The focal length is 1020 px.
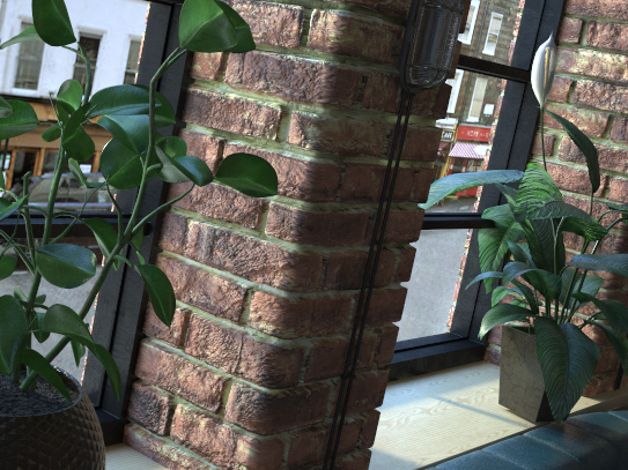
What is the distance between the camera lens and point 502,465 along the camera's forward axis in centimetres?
184

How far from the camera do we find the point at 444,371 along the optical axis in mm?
2376

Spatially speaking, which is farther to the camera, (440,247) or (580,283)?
(440,247)

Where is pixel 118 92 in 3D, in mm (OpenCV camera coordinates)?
(-201, -147, 1035)

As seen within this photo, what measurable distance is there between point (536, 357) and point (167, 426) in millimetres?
881

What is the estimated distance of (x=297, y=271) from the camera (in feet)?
4.49

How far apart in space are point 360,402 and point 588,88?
1.13 metres

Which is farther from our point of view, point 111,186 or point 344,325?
point 344,325

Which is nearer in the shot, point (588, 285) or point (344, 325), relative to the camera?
point (344, 325)

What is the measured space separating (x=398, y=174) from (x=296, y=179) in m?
0.21

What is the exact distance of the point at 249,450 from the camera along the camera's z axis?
1409 mm

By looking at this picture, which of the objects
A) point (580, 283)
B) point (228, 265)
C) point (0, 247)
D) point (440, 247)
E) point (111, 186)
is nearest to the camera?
point (111, 186)

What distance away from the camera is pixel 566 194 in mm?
2440

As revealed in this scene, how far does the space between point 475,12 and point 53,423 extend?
4.82 feet

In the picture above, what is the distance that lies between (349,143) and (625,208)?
733 millimetres

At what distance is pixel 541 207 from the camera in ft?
5.82

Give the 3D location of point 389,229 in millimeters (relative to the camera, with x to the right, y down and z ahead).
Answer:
(107, -9, 1525)

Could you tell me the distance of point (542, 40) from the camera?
2433 millimetres

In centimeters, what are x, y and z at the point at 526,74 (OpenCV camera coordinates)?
(47, -36, 237)

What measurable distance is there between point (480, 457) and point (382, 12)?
0.85m

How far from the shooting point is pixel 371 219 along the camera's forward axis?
1.48 m

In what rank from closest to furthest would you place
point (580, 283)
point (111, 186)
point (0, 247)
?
point (111, 186) → point (0, 247) → point (580, 283)

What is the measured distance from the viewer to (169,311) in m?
1.03
